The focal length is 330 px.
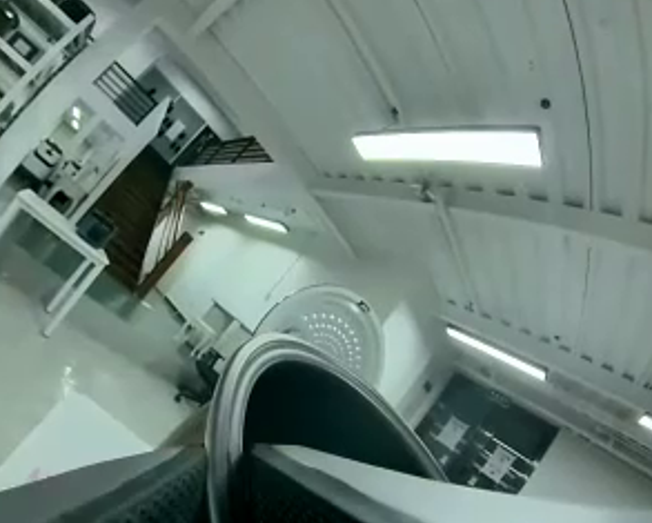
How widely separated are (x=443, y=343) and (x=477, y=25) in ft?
12.750

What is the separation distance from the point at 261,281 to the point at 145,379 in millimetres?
2244

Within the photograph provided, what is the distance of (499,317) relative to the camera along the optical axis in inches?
149.20

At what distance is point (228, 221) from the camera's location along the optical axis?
5.099 m

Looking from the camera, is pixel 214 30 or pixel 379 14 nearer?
pixel 379 14

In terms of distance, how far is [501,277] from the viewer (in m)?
3.227

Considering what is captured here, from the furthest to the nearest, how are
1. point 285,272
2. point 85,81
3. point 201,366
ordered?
1. point 285,272
2. point 201,366
3. point 85,81

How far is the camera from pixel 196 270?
4.704 meters

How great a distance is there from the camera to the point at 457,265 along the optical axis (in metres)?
3.404

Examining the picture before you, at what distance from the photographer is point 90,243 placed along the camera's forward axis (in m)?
1.975

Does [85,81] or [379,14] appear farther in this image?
[85,81]

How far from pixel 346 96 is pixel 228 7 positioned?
1111mm

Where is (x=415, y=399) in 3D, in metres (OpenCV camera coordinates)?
(1.281, 1.860, 4.533)

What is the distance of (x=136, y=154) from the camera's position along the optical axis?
4.264m

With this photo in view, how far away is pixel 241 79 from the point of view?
294.1cm

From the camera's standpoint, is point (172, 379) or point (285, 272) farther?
point (285, 272)

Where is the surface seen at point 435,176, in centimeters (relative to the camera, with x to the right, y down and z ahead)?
(87.6, -66.5, 271.8)

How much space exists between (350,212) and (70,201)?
144.90 inches

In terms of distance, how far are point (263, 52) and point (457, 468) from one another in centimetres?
543.8

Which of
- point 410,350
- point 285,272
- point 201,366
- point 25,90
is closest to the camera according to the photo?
point 25,90

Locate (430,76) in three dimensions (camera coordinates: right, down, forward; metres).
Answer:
(0.680, -1.117, 1.991)

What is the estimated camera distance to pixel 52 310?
7.015 feet

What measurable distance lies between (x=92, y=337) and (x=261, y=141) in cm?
252.7
